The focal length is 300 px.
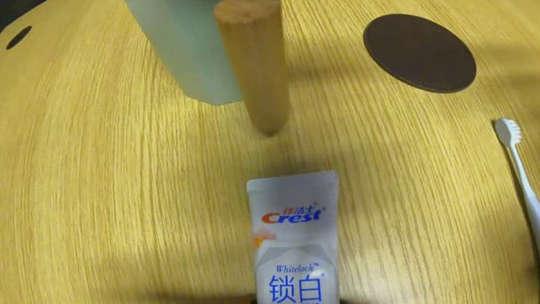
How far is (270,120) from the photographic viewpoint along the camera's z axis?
0.536ft

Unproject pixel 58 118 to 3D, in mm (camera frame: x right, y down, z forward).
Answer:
(-191, -42, 210)

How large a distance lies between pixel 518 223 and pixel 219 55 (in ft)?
0.695

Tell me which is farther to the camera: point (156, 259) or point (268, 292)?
point (156, 259)

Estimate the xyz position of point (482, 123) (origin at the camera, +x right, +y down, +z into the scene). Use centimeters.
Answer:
(14.2, -2.8, 15.9)

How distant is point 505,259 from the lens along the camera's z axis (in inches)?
4.75

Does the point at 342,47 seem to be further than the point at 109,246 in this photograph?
Yes

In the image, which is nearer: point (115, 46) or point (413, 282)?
point (413, 282)

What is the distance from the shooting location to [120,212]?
0.543 feet

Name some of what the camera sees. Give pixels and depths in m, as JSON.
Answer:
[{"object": "dark round coaster", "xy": [419, 52], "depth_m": 0.191}, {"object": "pale blue cup", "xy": [198, 21], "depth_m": 0.121}, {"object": "white toothpaste tube", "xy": [295, 257], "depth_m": 0.121}]

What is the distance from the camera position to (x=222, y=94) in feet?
0.588

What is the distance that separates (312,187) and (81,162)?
172 mm

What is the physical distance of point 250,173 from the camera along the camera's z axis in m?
0.165

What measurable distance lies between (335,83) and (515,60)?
18.6 cm

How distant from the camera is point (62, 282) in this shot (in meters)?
0.149

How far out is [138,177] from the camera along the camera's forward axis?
0.174 metres

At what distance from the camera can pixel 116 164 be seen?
181 millimetres

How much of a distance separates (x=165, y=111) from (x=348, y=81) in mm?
126
